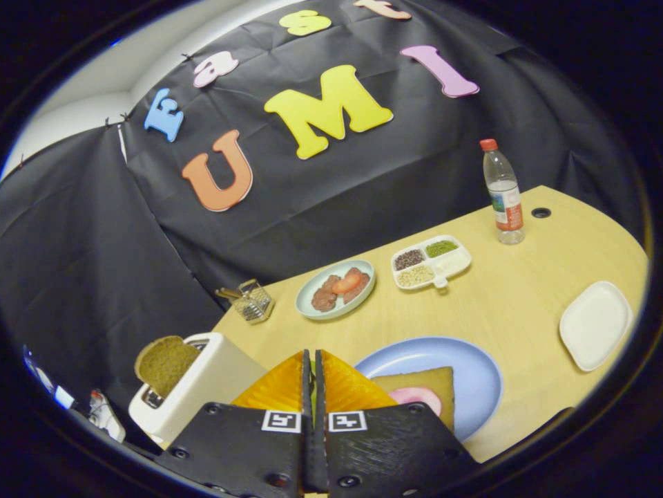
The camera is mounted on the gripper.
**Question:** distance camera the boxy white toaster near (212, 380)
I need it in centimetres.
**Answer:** 16.9

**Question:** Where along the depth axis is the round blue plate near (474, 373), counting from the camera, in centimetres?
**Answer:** 16.7

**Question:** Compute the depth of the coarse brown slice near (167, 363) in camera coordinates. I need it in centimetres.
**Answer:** 15.3

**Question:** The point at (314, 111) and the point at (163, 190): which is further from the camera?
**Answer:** point at (163, 190)

